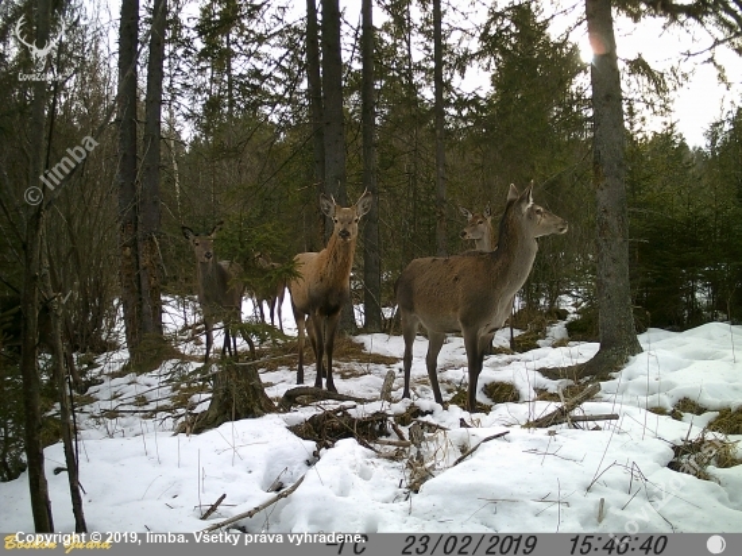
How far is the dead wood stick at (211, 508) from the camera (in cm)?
322.6
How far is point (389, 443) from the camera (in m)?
4.273
